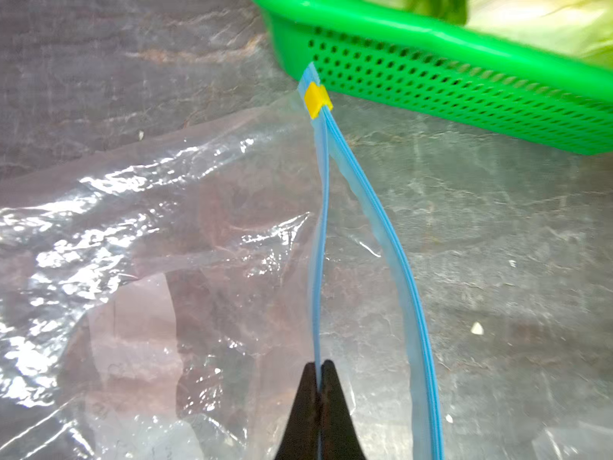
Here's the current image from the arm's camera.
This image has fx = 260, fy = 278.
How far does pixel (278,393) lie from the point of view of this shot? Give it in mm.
Close to 177 millimetres.

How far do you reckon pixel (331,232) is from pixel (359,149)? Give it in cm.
6.9 centimetres or so.

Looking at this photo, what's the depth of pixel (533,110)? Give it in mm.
It's roughly 169 millimetres from the lens.

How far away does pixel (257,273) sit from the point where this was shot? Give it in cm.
The depth is 18.7 centimetres.

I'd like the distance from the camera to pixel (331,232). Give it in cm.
Depth: 19.7 centimetres.

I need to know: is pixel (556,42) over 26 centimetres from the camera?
no

